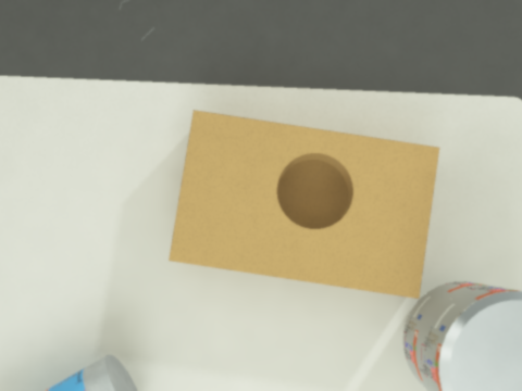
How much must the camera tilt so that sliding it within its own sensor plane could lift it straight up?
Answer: 85°
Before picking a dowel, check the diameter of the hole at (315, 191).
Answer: 2 inches
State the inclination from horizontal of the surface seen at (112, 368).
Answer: 89°
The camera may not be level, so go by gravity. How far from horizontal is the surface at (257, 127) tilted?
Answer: 0°
